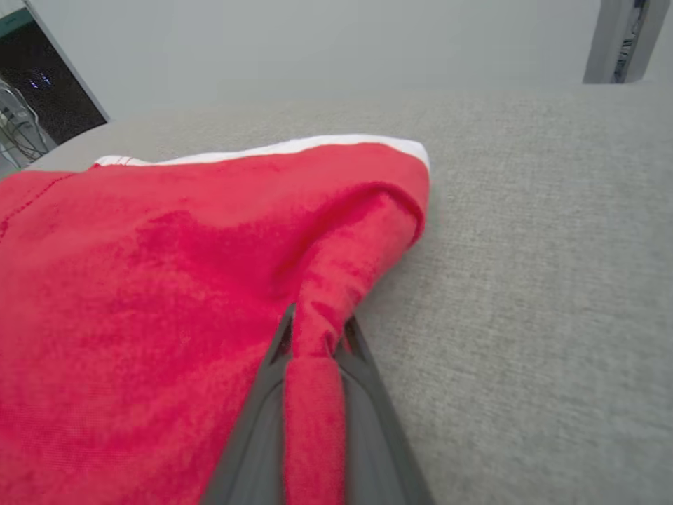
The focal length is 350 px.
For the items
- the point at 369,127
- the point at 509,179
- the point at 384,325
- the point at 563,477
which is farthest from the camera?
the point at 369,127

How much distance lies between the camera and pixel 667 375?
0.12 m

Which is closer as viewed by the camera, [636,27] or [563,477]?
[563,477]

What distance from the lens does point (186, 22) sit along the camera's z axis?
54.9 cm

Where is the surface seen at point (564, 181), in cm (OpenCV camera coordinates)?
(11.7, -3.6, 18.4)

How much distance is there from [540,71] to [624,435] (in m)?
0.45

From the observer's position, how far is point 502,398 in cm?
11.7

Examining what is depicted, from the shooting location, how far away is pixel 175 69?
0.62m

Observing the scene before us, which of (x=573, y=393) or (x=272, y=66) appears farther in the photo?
(x=272, y=66)

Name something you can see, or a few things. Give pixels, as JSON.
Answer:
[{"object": "garment", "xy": [145, 301]}]

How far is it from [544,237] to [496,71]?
1.226 feet

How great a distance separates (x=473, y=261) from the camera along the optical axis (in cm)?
15.7

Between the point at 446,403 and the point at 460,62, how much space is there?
460mm

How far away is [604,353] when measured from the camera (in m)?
0.12

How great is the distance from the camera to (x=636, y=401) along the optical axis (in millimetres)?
111

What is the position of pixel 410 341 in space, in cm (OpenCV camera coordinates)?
(2.8, 3.4, 13.5)

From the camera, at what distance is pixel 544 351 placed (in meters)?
0.13

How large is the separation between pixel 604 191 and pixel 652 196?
0.063 ft
